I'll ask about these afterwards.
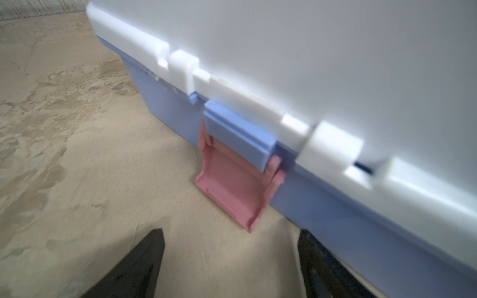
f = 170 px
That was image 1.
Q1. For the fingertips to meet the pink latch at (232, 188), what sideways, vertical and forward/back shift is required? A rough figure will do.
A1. 3 millimetres right; 21 millimetres up; 17 millimetres forward

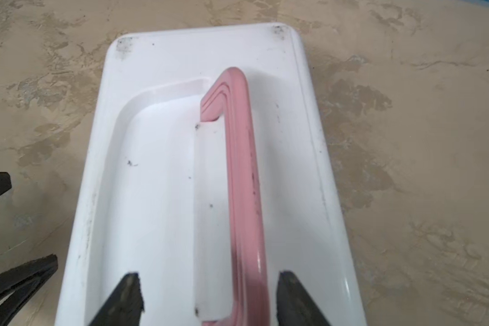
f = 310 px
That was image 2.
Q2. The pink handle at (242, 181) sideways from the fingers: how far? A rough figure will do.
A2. 15 millimetres right

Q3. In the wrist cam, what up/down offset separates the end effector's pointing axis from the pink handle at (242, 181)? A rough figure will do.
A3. 10 millimetres up

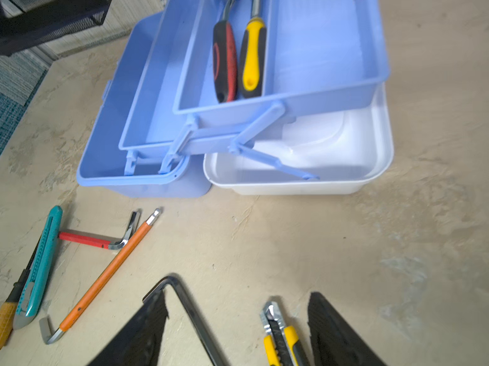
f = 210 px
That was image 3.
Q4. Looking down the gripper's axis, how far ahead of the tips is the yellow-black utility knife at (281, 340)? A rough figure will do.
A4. 44 millimetres

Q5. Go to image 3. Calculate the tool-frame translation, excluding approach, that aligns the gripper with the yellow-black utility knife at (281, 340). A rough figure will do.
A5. 39 millimetres right; 102 millimetres down

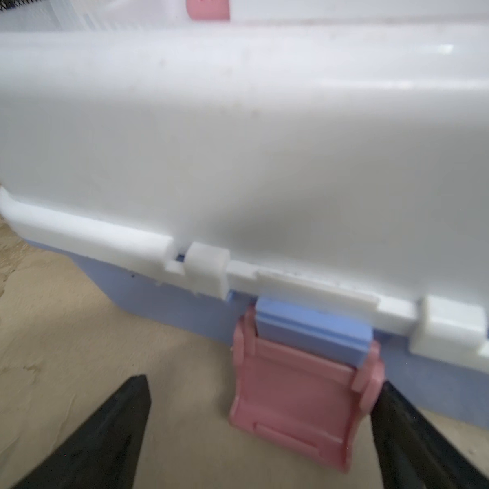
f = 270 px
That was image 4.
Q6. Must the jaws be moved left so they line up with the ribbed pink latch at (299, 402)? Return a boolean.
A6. False

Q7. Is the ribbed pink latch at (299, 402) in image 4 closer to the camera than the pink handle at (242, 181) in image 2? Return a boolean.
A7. True

